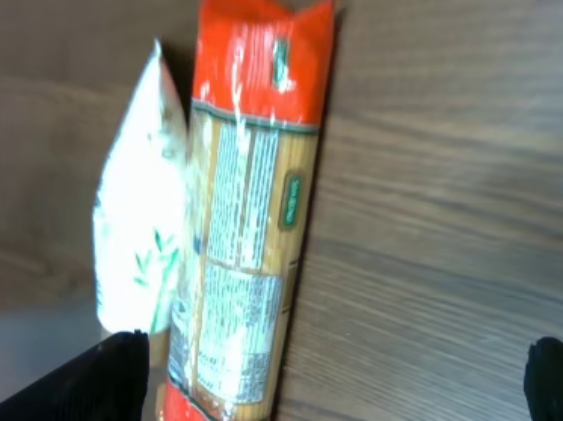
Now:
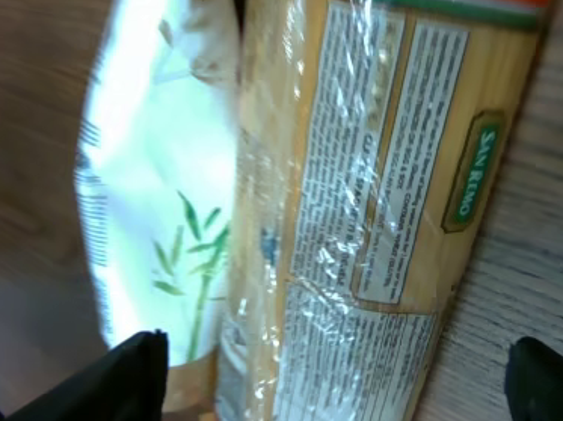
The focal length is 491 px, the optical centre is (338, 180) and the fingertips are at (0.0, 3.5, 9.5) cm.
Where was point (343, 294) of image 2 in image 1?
[232, 265]
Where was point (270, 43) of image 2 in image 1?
[198, 142]
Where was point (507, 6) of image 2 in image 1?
[295, 125]
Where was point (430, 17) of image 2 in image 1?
[262, 130]
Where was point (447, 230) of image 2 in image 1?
[281, 228]
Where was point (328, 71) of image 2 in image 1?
[221, 155]
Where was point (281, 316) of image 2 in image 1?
[203, 283]
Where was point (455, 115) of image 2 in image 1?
[277, 172]
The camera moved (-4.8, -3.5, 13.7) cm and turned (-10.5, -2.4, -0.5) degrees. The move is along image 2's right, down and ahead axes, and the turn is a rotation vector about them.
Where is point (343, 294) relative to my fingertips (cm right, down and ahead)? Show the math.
Match in image 1: (232, 265)
Lens distortion: small
Corrected for the turn = (232, 265) rotated by (10.5, 2.4, 0.5) degrees = (254, 173)
Disparity in y = 173 − 294 = -121 px
Pixels from centre = 173 − 180 = -7 px
Depth = (focal length × move down − pixels from centre × move ahead) ÷ disparity = (491 × (-3.5) − (-7) × 13.7) ÷ (-121) = (-1718.5 − (-95.9)) ÷ (-121) = -1622.6 ÷ (-121) = 13.4 cm
Right of the camera = (x − centre x) × depth ÷ focal length = (343 − 338) × 13.4 ÷ 491 = 0.1 cm
Down from the camera = (y − centre y) × depth ÷ focal length = (294 − 180) × 13.4 ÷ 491 = 3.1 cm
From the fingertips = (right, down, depth) − fingertips = (0.1, 3.1, 13.4) − (0.0, 3.5, 9.5) = (0.1, -0.4, 3.9) cm
Would closing now pinch that exact spot? no
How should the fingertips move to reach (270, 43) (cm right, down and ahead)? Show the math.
Match in image 1: (198, 142)
Lens distortion: small
Corrected for the turn = (198, 142) rotated by (10.5, 2.4, 0.5) degrees = (217, 49)
Disparity in x = 217 − 270 = -53 px
Pixels from centre = 217 − 338 = -121 px
Depth = (focal length × move right − pixels from centre × move ahead) ÷ disparity = (491 × (-4.8) − (-121) × 13.7) ÷ (-53) = (-2356.8 − (-1657.7)) ÷ (-53) = -699.1 ÷ (-53) = 13.2 cm
Right of the camera = (x − centre x) × depth ÷ focal length = (270 − 338) × 13.2 ÷ 491 = -1.8 cm
Down from the camera = (y − centre y) × depth ÷ focal length = (43 − 180) × 13.2 ÷ 491 = -3.7 cm
From the fingertips = (right, down, depth) − fingertips = (-1.8, -3.7, 13.2) − (0.0, 3.5, 9.5) = (-1.8, -7.2, 3.7) cm
Would closing now pinch that exact spot? no
